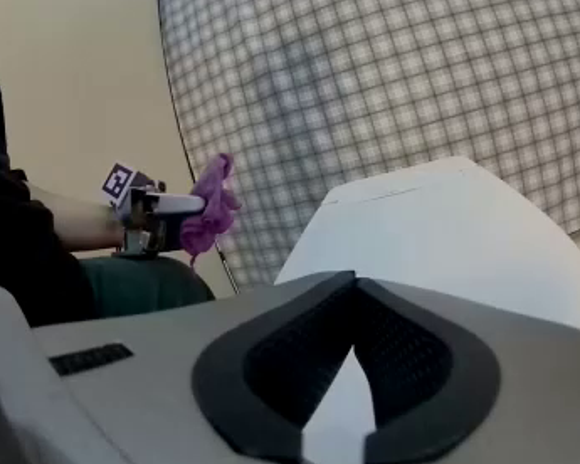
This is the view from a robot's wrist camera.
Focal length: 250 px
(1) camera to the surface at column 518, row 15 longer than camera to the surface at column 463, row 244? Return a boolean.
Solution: True
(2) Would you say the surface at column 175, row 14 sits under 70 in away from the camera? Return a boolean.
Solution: True
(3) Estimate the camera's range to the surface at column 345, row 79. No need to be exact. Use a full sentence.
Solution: Along the camera's viewing axis, the surface at column 345, row 79 is 28 in out.
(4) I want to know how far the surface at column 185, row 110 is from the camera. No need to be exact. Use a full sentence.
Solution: Relative to the camera, the surface at column 185, row 110 sits at a depth of 42 in.
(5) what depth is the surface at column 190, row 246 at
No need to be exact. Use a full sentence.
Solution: The surface at column 190, row 246 has a depth from the camera of 17 in.
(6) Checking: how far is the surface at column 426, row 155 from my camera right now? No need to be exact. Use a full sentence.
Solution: Measured from the camera, the surface at column 426, row 155 is 28 in away.
